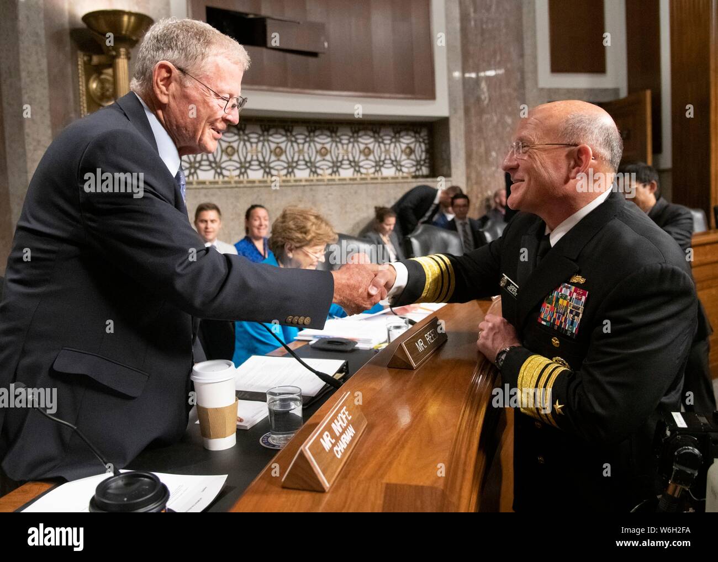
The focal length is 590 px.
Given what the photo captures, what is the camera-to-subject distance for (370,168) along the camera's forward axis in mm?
8469

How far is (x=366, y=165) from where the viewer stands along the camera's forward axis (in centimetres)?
843

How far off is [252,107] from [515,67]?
397 centimetres

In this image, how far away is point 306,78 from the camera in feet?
24.2

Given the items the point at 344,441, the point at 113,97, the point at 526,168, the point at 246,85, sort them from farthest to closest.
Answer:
1. the point at 246,85
2. the point at 113,97
3. the point at 526,168
4. the point at 344,441

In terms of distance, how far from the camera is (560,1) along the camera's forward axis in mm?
8594

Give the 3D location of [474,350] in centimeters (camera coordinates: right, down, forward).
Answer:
(34, 21, 175)

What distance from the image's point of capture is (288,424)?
4.48 ft

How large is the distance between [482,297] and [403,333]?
32 cm

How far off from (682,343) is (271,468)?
0.99 m

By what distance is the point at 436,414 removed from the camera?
4.07ft

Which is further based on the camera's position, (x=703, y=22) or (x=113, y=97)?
(x=703, y=22)

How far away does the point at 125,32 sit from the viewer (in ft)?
18.5

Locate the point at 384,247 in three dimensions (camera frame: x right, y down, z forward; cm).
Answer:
(23, -31, 546)

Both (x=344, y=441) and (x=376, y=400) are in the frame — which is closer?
(x=344, y=441)

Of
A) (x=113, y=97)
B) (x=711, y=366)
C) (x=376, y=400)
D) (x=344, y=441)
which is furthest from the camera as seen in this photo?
(x=113, y=97)

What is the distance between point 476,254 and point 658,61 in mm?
7791

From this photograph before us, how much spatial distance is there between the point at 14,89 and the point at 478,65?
5.89m

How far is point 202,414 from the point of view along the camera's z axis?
4.23 feet

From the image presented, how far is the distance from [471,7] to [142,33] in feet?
15.4

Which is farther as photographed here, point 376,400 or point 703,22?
point 703,22

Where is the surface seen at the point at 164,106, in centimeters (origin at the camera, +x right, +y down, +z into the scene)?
(-48, -43, 146)

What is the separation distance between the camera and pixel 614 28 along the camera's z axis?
29.0 ft
